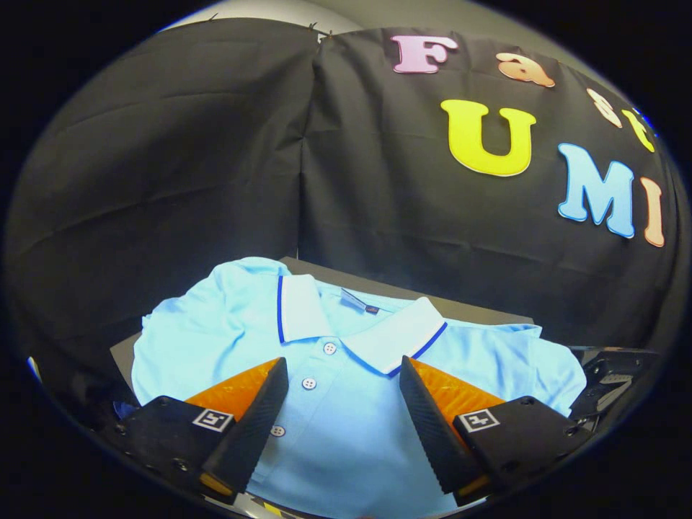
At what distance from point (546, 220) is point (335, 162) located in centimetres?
73.4

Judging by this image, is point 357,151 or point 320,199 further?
point 320,199

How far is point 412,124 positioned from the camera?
2.103 feet

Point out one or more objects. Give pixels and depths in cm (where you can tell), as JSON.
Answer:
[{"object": "dark flat bench", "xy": [473, 311], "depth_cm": 25.2}, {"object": "collar", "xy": [386, 339]}]

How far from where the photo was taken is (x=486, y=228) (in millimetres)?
660

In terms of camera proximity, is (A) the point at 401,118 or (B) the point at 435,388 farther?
(A) the point at 401,118

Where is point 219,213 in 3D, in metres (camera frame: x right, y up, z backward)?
(-0.364, 0.155, -0.602)

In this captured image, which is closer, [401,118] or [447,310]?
[447,310]

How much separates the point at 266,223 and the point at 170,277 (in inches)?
14.25

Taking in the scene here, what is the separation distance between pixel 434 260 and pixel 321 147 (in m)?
0.59

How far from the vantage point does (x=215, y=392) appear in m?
0.09

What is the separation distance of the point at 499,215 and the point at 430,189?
249 mm

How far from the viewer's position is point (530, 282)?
615 millimetres

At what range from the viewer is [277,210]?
739mm

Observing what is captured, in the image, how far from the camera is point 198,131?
0.45 metres

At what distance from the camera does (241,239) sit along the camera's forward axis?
684 mm

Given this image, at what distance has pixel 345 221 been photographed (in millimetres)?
815

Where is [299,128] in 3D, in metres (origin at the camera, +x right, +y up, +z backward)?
(-0.160, 0.517, -0.684)
